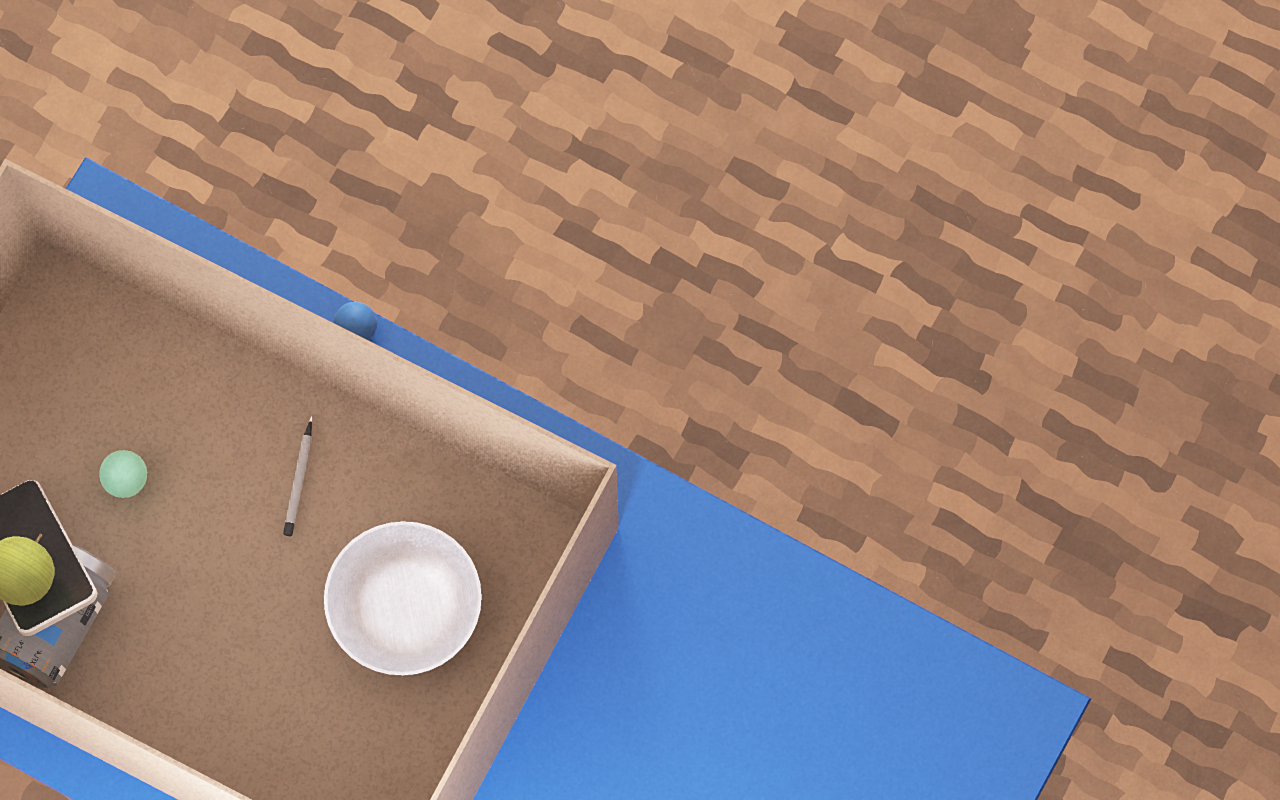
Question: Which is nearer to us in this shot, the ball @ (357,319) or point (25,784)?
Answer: the ball @ (357,319)

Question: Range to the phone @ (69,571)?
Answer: around 3.70 metres

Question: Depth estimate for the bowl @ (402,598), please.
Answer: around 3.78 metres

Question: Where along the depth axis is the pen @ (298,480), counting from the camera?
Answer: around 3.81 metres

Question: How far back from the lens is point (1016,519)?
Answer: around 4.69 metres

